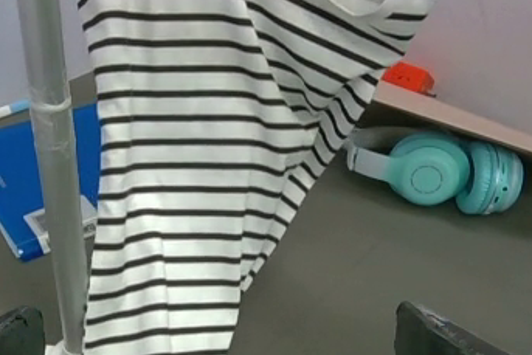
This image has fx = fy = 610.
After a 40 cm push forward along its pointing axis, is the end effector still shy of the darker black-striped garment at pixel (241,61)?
Nope.

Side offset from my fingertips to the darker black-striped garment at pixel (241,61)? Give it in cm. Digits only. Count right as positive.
+1.4

